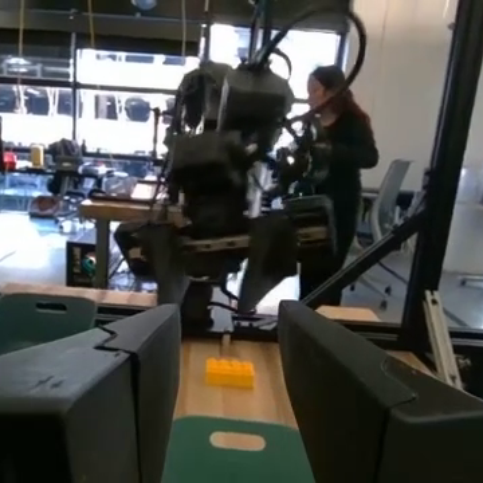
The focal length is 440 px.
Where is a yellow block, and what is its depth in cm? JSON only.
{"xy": [230, 373], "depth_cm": 58.8}
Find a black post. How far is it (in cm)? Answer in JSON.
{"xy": [454, 146], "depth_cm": 63.6}
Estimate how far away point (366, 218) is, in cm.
339.8
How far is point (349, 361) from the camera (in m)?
0.07
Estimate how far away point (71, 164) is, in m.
3.83
